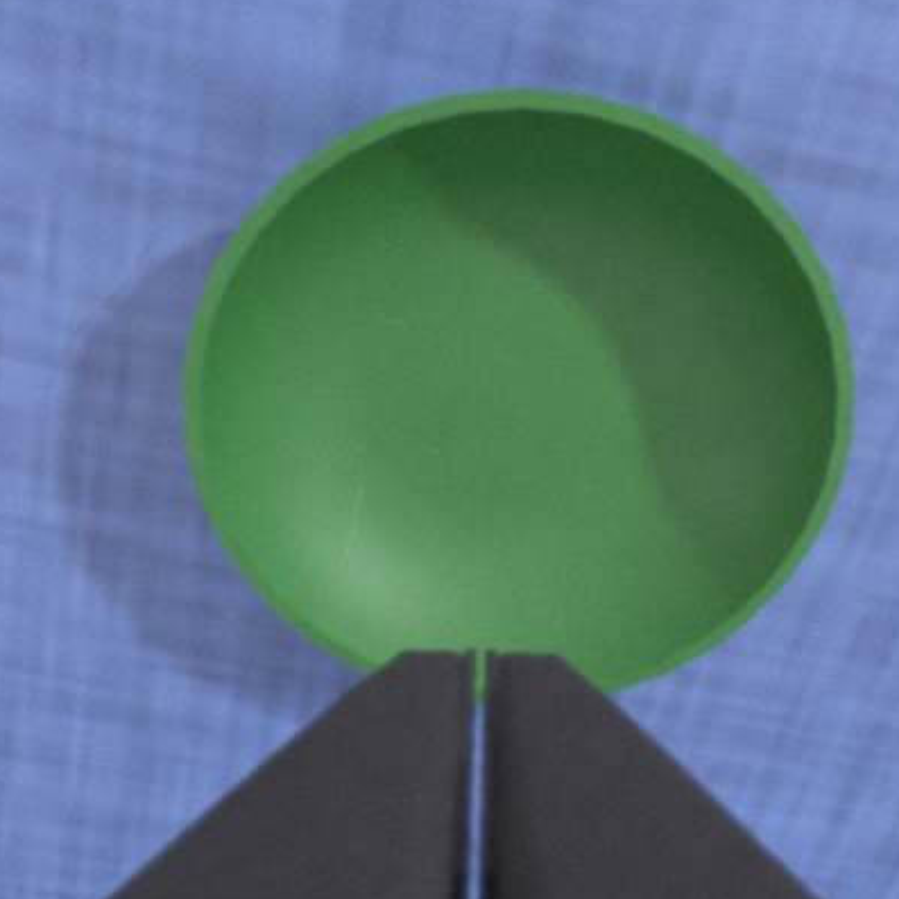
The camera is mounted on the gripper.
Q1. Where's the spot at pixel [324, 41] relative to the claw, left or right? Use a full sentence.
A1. To center on the spot at pixel [324, 41], the arm must translate left.

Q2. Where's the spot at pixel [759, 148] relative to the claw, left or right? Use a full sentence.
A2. To center on the spot at pixel [759, 148], the arm must translate right.

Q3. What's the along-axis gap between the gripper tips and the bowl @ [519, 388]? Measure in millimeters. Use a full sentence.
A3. The approach-axis offset between the TCP and the bowl @ [519, 388] is 101 mm.

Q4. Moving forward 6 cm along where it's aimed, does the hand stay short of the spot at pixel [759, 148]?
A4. Yes.

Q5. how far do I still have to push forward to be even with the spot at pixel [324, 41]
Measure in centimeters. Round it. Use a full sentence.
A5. In the gripper's forward direction, the gap from the tips to the spot at pixel [324, 41] measures 11 cm.

